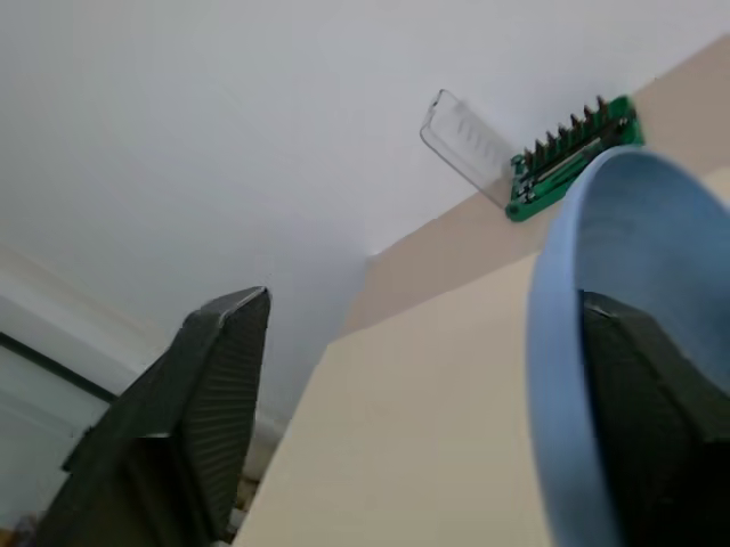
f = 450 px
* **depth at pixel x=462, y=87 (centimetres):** 57.2
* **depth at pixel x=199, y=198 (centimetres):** 84.5
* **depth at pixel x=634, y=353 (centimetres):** 6.9
